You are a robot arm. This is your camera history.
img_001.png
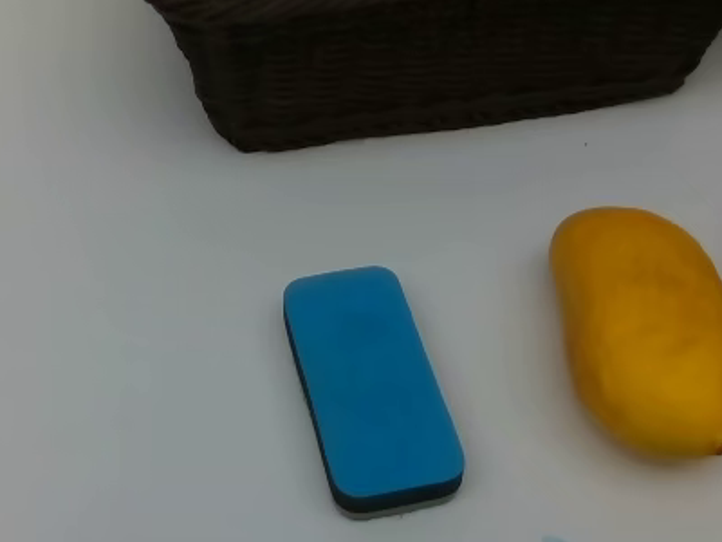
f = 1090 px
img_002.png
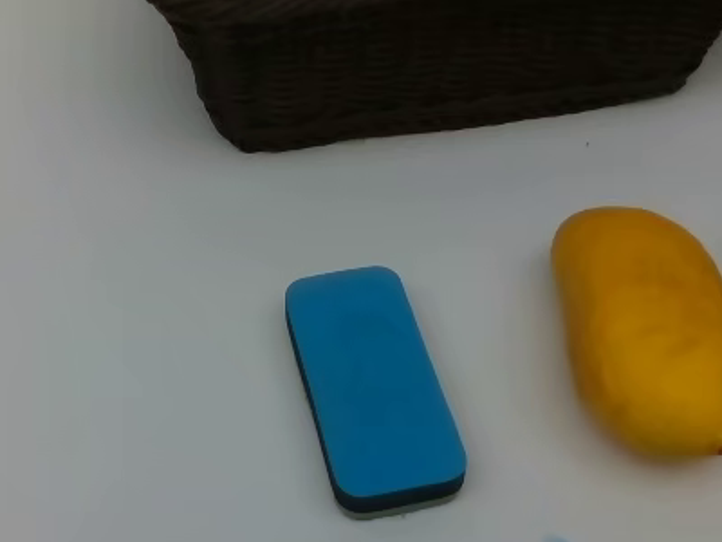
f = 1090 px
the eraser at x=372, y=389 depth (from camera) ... 41.7 cm
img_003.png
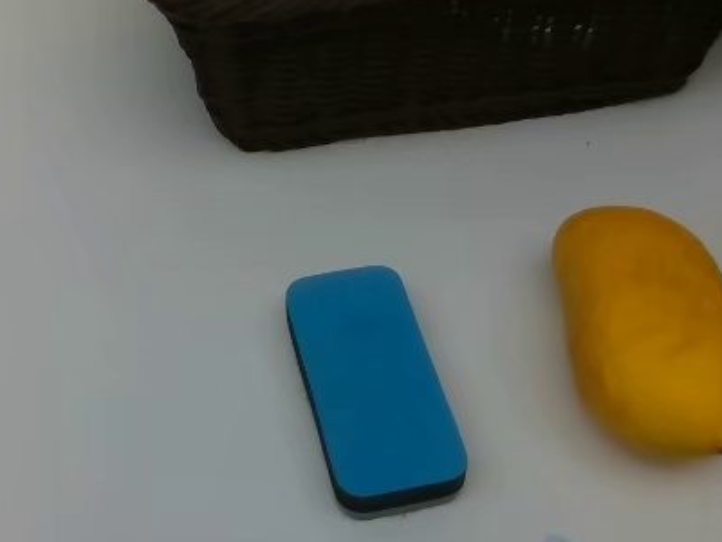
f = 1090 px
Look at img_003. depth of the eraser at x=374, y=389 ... 41.6 cm
